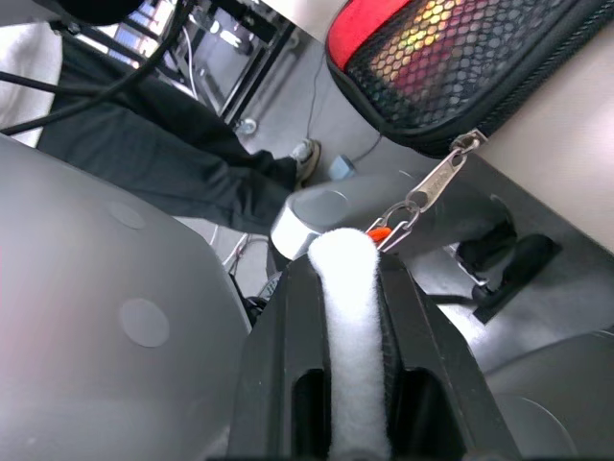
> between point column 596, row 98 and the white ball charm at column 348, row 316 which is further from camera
Point column 596, row 98.
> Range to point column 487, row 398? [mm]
58 mm.
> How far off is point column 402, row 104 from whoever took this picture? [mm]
183 mm.
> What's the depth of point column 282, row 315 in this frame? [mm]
70 mm.
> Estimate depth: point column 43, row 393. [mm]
117 mm.
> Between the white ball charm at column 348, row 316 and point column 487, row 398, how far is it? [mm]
26 mm.
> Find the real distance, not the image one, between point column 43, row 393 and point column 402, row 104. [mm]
184 mm.
